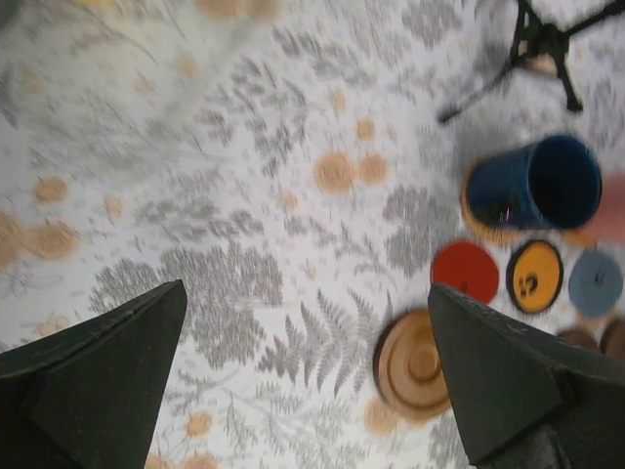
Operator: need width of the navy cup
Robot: 7.5 centimetres.
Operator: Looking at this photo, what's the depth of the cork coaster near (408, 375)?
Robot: 40.9 centimetres.
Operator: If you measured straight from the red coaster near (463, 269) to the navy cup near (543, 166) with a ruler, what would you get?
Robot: 13.0 centimetres.
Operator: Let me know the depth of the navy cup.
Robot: 42.0 centimetres.
